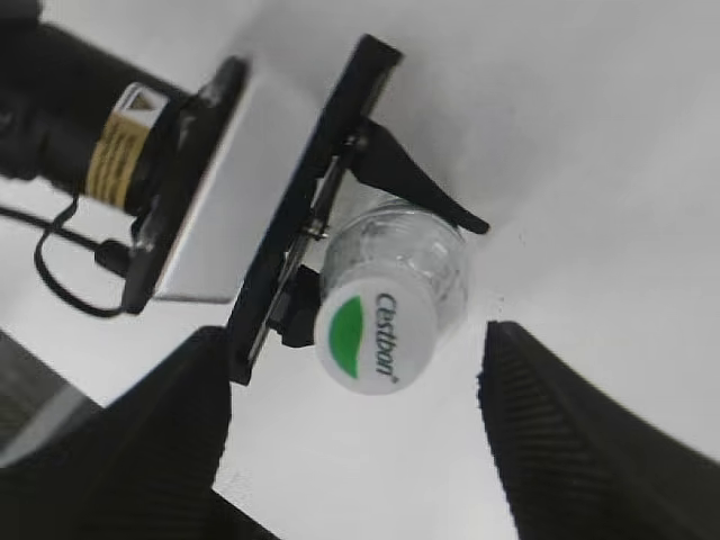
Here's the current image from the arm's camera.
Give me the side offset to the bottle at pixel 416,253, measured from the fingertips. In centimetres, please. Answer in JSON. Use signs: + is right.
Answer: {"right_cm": 2.2}
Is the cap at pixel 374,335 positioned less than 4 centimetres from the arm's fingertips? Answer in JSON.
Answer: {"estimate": true}
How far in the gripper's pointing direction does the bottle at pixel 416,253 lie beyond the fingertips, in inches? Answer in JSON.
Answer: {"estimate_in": 3.0}
